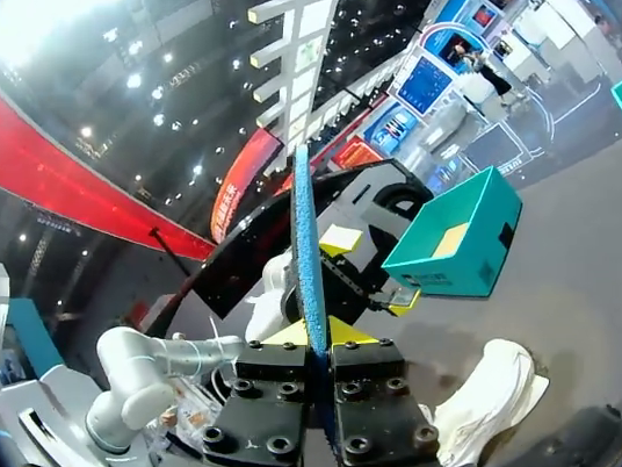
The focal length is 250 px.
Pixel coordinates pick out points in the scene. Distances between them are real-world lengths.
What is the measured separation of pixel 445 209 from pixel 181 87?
5818mm

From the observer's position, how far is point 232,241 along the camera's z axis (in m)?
2.651

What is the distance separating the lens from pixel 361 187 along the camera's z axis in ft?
9.403

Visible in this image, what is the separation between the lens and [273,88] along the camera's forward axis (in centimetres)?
592.7

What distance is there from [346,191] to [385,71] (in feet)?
22.486

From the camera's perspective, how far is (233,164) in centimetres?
662.9

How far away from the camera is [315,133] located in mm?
7273

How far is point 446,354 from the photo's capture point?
40.6cm

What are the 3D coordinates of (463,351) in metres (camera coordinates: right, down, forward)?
(0.291, 0.230, 0.368)

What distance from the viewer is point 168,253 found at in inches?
251.74

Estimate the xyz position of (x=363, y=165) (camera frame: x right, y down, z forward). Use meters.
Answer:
(0.656, -0.850, 2.953)

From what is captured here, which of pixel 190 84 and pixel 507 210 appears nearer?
pixel 507 210

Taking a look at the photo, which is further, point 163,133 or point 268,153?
point 268,153

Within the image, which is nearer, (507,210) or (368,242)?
(507,210)

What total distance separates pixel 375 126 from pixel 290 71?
10.043ft

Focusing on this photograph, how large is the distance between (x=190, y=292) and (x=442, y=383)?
276.0 centimetres

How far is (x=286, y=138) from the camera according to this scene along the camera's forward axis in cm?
707.6

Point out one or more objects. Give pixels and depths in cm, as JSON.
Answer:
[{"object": "insole", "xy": [305, 253], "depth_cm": 10.6}]
